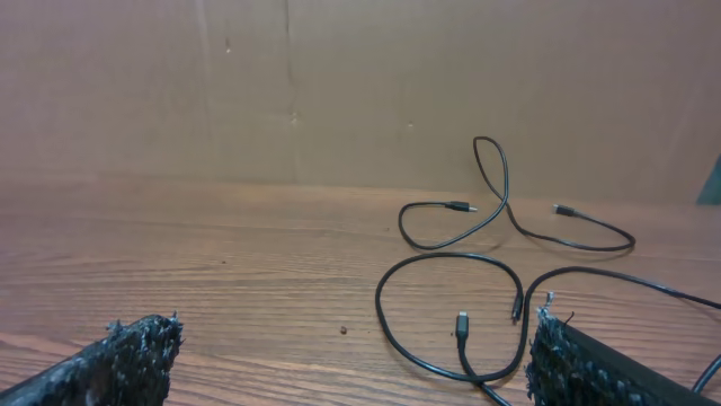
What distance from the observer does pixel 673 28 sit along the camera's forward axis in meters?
0.496

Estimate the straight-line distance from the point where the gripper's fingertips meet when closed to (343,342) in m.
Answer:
0.249

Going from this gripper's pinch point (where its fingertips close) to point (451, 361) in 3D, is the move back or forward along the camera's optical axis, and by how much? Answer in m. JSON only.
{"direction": "forward", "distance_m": 0.213}

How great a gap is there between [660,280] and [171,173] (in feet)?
2.455

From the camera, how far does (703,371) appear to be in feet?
0.988

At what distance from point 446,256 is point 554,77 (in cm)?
32.3

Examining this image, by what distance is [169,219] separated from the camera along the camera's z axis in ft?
1.742

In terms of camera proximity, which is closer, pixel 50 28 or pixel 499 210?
pixel 499 210

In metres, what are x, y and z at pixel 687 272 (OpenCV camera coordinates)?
(0.388, 0.083, 0.425)

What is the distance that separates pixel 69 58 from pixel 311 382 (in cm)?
66.8

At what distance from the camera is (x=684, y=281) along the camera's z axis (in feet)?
1.343

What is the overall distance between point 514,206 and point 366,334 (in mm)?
355

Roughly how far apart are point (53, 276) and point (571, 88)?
72.0 cm

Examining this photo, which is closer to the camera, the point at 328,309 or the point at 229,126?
the point at 328,309

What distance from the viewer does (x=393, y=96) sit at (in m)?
0.574

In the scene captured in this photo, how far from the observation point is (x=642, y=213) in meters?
0.561

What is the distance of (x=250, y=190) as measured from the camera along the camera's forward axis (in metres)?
0.626

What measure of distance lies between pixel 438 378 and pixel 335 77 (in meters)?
0.449

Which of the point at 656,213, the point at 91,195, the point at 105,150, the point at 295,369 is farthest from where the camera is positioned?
the point at 105,150

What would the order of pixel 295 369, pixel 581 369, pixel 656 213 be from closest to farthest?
pixel 581 369, pixel 295 369, pixel 656 213

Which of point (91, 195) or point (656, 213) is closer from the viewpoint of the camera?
point (656, 213)

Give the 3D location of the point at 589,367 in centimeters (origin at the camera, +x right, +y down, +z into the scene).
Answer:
(4.7, 3.4, 7.3)

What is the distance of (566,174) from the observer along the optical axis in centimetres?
59.4

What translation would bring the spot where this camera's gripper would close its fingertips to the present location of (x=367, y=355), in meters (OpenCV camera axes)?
(0.009, 0.097, 0.218)

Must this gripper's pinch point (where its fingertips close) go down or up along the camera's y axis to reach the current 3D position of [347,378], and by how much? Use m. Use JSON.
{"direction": "down", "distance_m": 0.107}

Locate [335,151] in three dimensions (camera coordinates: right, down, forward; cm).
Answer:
(-3.7, -8.4, 62.2)

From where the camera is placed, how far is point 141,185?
643 millimetres
